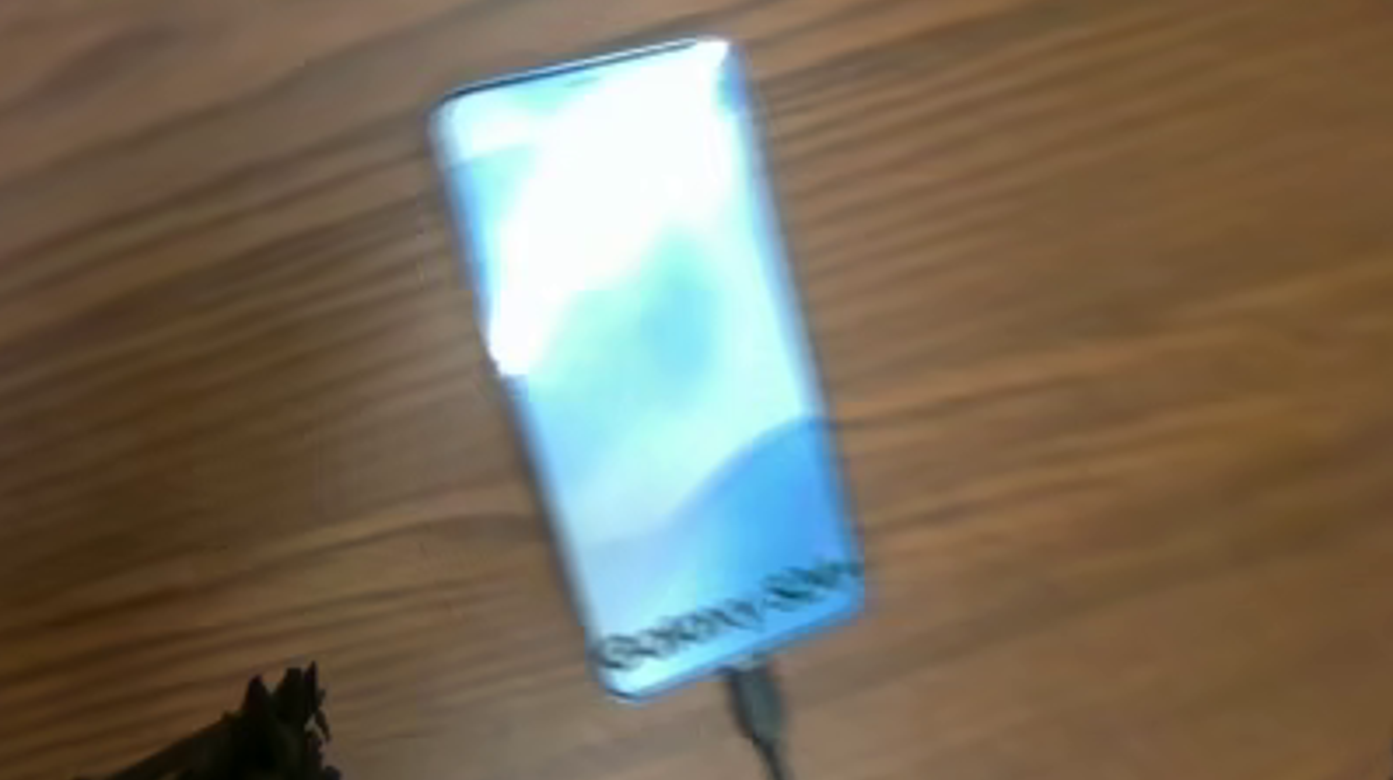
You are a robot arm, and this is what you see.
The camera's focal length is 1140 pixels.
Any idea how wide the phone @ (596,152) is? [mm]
It measures about 76 mm.

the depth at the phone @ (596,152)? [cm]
That's 27.8 cm.

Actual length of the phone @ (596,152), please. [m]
Approximately 0.157 m.

